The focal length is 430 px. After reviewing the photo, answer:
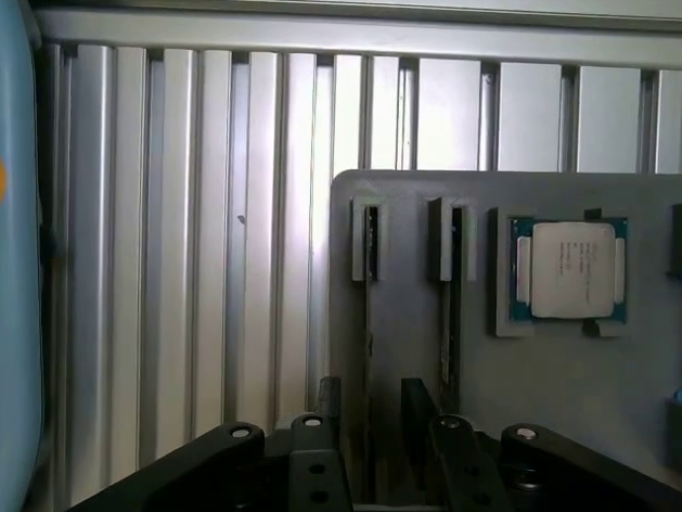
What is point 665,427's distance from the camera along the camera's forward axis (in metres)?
0.202

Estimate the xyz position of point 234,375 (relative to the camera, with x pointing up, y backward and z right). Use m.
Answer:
(-0.058, -0.206, -0.052)

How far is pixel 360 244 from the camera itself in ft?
0.580

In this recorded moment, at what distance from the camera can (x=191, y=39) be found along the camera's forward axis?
0.202m

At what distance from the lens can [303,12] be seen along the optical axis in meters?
0.206

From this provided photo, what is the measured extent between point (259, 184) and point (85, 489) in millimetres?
169

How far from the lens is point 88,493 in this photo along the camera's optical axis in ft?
0.659

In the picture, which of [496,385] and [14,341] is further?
[496,385]

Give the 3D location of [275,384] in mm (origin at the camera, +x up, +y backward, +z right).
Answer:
(-62, -205, -32)

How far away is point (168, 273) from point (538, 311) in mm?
171

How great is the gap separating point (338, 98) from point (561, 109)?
110mm

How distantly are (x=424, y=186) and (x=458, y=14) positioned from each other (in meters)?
0.087

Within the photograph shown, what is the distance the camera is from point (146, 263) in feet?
0.668

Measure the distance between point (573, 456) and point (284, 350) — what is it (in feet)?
0.454

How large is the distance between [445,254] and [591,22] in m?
0.142

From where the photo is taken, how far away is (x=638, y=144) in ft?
0.696

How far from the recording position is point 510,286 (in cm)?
18.9

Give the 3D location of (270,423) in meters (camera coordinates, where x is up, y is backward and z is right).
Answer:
(-0.081, -0.205, -0.034)

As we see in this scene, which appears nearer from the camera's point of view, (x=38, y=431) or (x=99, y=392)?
(x=38, y=431)

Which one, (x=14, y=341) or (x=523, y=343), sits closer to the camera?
(x=14, y=341)

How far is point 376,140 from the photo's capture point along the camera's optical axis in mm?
205
